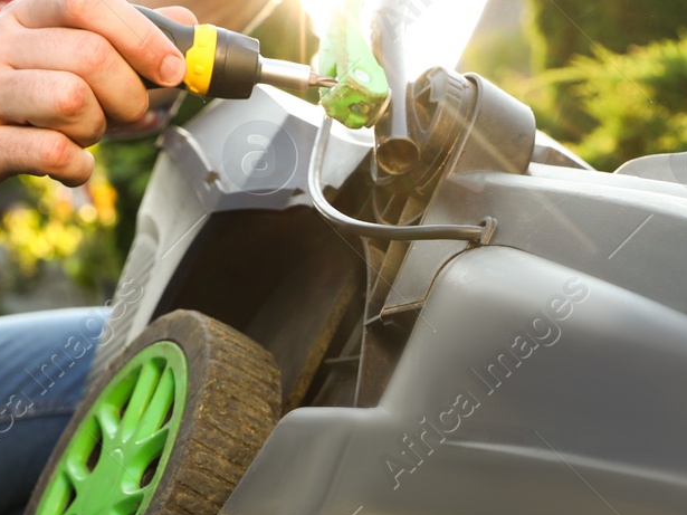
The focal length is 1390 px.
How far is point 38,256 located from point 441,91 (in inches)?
516

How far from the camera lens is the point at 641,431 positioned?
36.9 inches

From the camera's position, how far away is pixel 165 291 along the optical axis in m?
1.63

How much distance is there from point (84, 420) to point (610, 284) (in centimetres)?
68

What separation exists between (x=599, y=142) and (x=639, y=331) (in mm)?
3067

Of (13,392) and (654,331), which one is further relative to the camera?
(13,392)

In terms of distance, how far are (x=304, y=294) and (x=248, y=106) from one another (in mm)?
239

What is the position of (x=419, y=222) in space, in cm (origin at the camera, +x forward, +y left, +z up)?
(130, -7, 3)

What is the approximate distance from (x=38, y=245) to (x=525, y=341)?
13096 mm

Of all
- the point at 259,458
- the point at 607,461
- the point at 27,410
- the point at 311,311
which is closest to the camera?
the point at 607,461

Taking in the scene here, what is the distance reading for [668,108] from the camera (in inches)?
153

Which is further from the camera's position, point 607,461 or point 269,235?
point 269,235

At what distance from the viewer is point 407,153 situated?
1291 millimetres

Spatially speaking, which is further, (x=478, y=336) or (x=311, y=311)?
(x=311, y=311)

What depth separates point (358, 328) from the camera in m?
1.47

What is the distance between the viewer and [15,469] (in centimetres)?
208

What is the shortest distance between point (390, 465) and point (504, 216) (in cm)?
24

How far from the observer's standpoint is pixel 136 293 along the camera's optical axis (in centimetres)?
176

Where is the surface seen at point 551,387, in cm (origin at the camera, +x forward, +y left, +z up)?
(101, -15, -9)

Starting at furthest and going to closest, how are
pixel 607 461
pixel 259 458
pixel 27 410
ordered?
pixel 27 410 → pixel 259 458 → pixel 607 461

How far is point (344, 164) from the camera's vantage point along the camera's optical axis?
4.73ft

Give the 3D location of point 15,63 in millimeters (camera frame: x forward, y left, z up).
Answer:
(1266, 283, 167)

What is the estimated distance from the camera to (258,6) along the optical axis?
2197 mm
